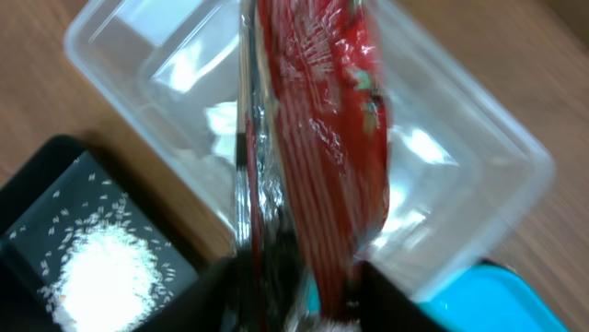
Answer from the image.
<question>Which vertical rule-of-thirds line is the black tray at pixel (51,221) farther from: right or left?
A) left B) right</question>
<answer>B) right</answer>
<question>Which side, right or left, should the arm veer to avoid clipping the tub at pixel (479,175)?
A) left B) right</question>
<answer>A) left</answer>
